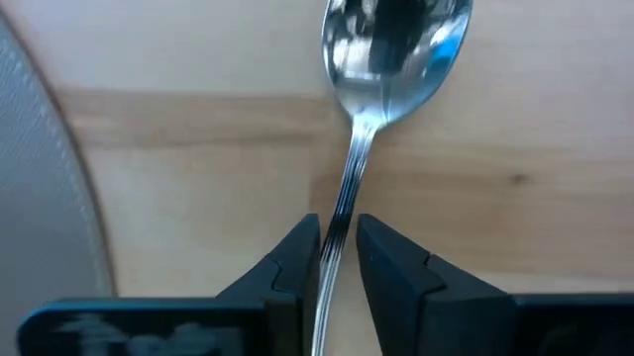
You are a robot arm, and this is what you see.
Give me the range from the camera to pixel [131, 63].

0.113 m.

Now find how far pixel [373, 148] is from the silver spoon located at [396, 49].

0.032 m.

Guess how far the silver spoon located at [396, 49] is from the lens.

0.094 m.

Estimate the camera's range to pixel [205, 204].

0.118 m.

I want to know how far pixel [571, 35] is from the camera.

0.098 m.

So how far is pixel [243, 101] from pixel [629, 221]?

0.134 m.

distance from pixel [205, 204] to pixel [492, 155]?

0.101 m.

